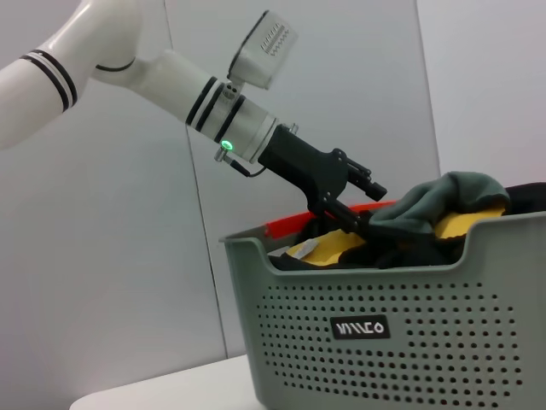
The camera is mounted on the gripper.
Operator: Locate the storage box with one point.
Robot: 401,328
